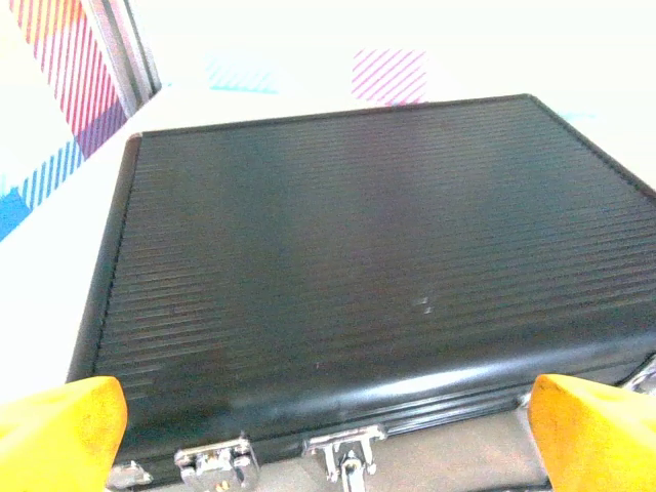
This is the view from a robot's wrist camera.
camera depth of the point at (417, 285): 0.172 m
Euclidean the point at (220, 112)–the point at (427, 373): 0.377 m
the point at (220, 112) depth (from camera): 0.435 m
real distance the point at (457, 452) to the point at (64, 319): 0.230 m
closest between the point at (640, 233) and the point at (64, 319): The point at (640, 233)
